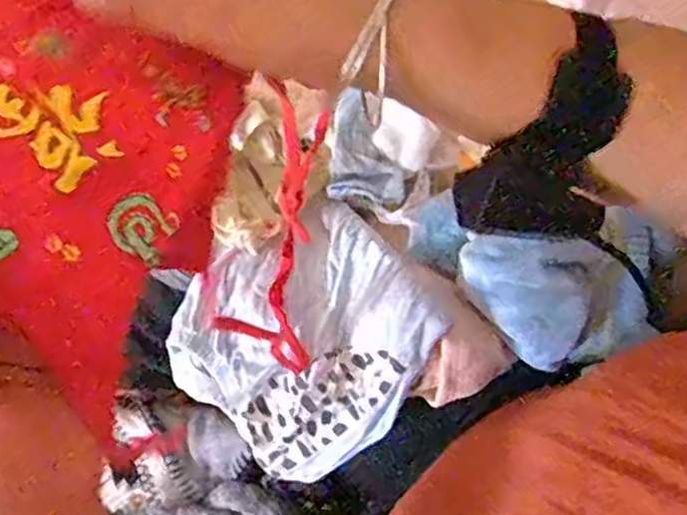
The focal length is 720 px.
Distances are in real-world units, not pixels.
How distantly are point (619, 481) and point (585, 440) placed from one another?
0.026 metres

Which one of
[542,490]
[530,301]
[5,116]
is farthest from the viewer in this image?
[530,301]

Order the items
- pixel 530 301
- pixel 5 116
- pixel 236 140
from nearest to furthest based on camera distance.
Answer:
pixel 5 116
pixel 530 301
pixel 236 140

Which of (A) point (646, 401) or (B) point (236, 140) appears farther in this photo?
(B) point (236, 140)

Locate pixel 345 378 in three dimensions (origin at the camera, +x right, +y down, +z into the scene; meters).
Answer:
(0.001, 0.078, 0.464)

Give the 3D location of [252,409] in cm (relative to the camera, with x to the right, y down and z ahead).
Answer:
(-6.1, 10.1, 47.8)

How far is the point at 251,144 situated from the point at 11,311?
27.7 cm

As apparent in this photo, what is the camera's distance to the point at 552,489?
27.9cm

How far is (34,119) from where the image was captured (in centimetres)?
26.2

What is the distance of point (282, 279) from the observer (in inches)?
18.86

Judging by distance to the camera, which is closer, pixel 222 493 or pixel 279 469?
pixel 279 469

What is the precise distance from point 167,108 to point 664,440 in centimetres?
22.5

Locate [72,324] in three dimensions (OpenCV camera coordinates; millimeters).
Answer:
(-102, 25, 273)

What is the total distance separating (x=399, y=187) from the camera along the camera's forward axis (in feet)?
1.641

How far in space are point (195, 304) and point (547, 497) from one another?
0.276 meters

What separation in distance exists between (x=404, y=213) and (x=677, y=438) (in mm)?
241

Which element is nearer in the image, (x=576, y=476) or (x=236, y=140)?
(x=576, y=476)

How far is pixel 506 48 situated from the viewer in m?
0.320

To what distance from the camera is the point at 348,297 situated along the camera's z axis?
0.475 metres

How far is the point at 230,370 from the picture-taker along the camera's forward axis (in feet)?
1.601

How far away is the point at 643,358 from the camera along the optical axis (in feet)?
0.985

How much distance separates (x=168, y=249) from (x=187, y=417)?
1.076 feet

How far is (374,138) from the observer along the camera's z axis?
1.643 feet
